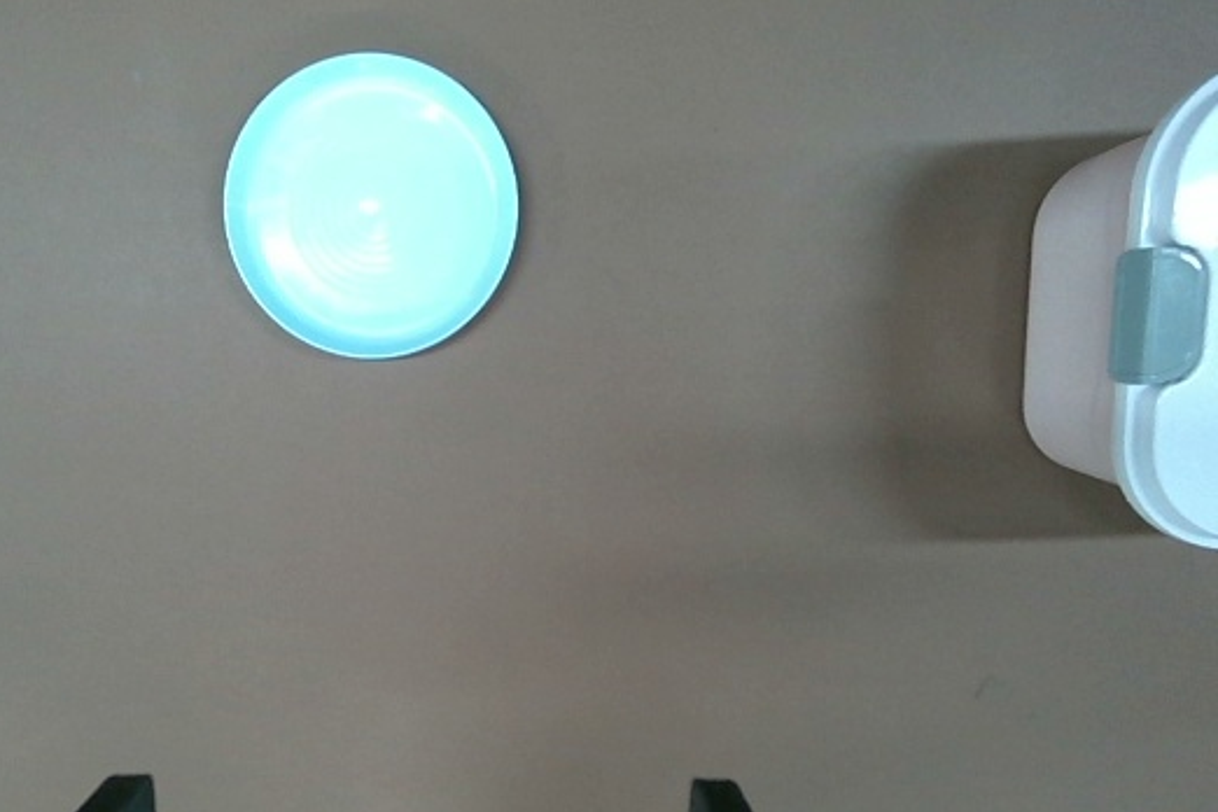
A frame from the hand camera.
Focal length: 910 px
width of the blue plate: 18.3 cm.
the blue plate distance to camera: 57.3 cm.
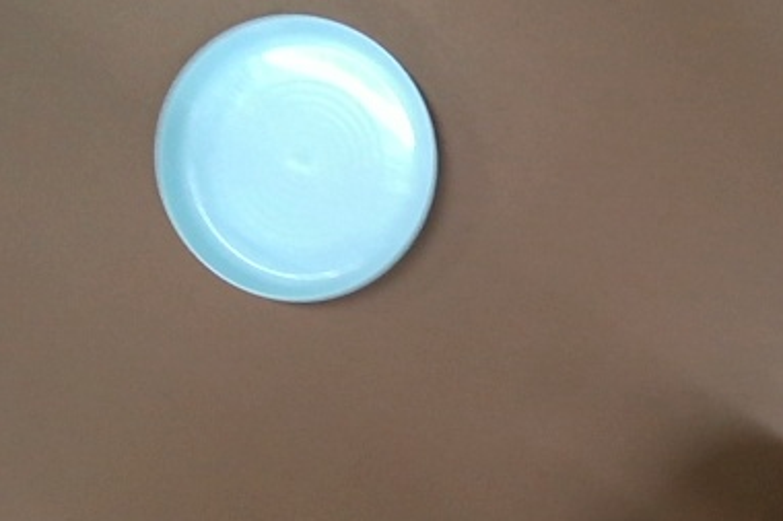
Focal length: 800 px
the blue plate distance to camera: 53.4 cm.
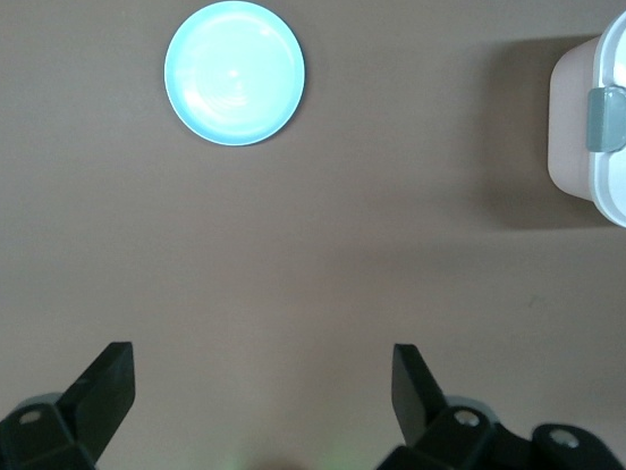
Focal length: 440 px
the blue plate distance to camera: 58.5 cm.
